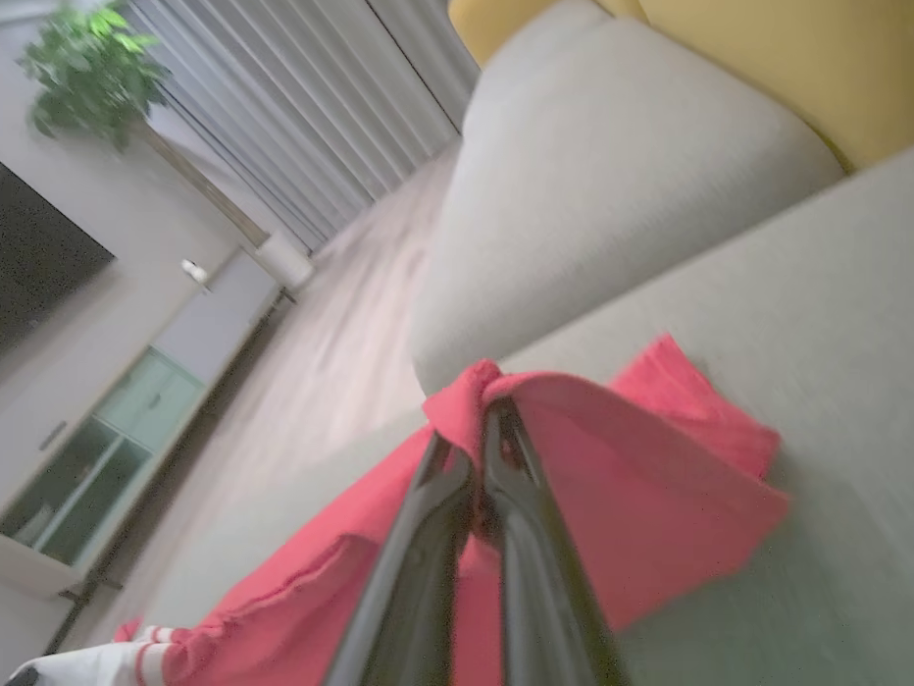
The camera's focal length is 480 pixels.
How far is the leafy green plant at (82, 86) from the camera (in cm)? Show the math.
Physical size ≈ 78.6 cm
Opposite edges: (44, 133), (131, 28)
Size in the image = √((131 - 44)² + (133 - 28)²) = 136 px
Depth = focal length × physical size / size in the image = 480 × 78.6 / 136 = 277.4 cm
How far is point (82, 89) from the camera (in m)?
2.626
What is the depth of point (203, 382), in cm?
242.8
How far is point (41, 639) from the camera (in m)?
1.792
